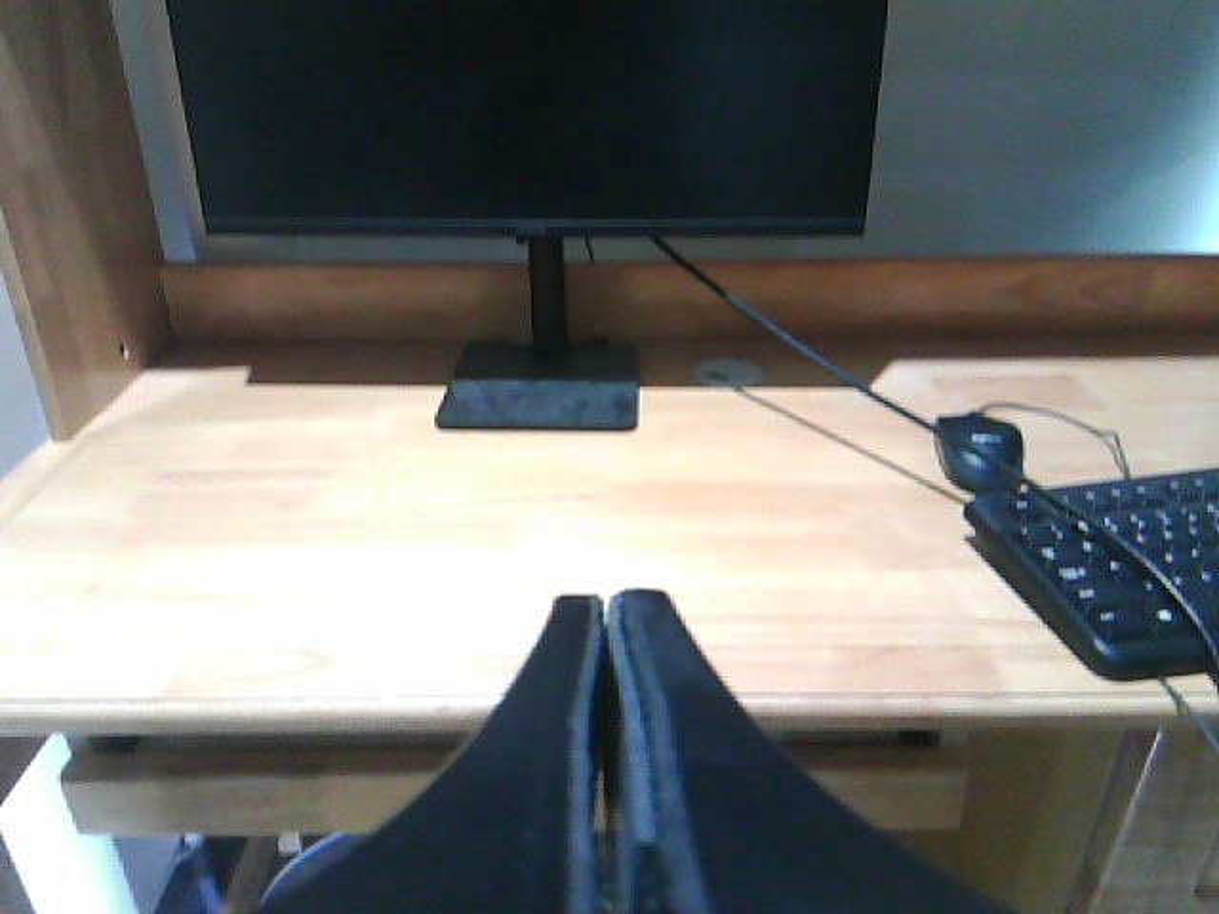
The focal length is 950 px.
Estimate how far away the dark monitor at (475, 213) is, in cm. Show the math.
Physical span ≈ 53.9 cm
Edge pixels: (202, 213), (865, 213)
Apparent span = 865 − 202 = 663 px
Distance = focal length × physical span ÷ apparent span = 950 × 53.9 ÷ 663 = 77.2 cm
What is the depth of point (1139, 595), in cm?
55.7
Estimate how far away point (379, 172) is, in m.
0.77
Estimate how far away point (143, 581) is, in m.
0.62
